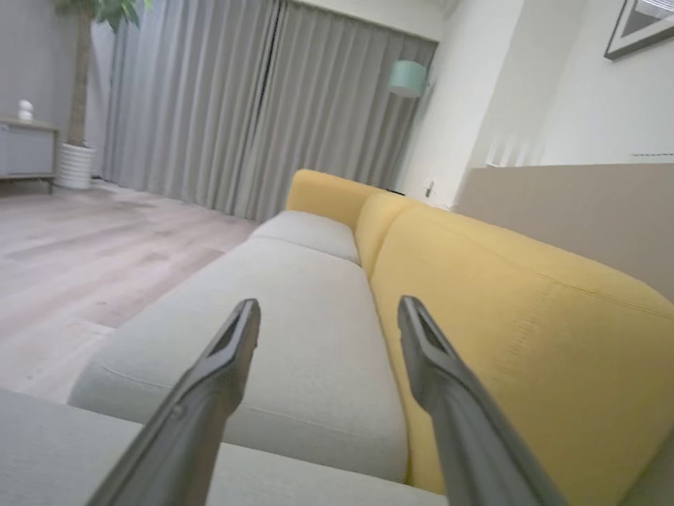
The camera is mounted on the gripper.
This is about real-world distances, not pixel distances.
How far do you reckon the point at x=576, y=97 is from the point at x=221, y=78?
roughly 3.03 meters
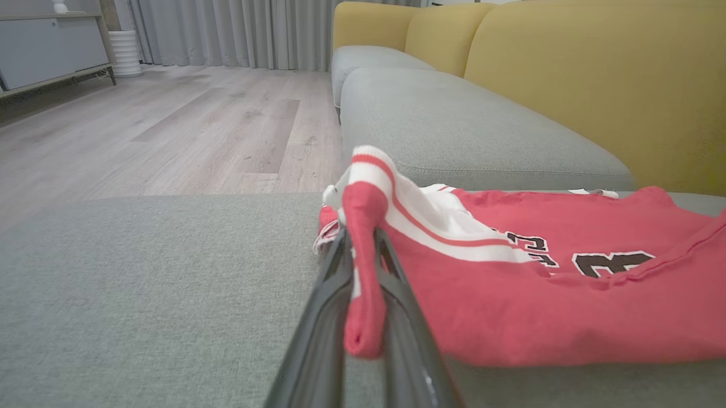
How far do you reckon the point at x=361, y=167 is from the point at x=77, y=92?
roughly 2.87 meters
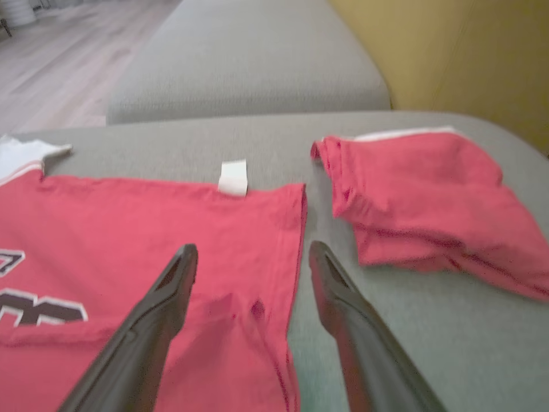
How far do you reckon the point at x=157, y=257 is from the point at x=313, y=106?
roughly 0.41 meters
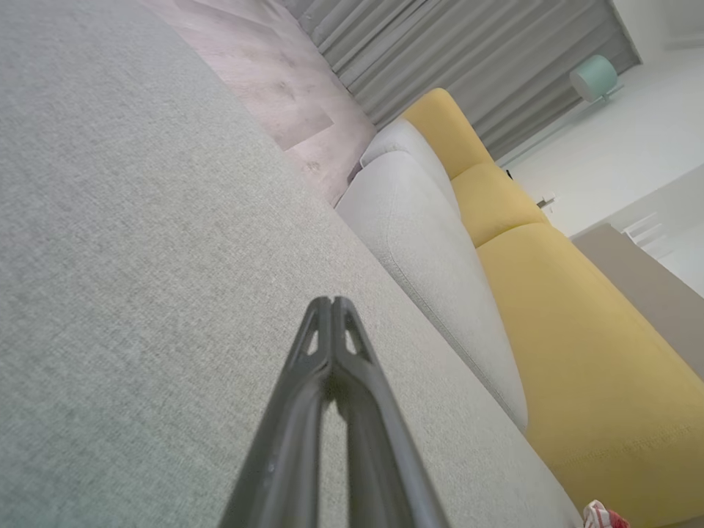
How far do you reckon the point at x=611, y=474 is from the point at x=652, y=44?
roughly 3.69 meters
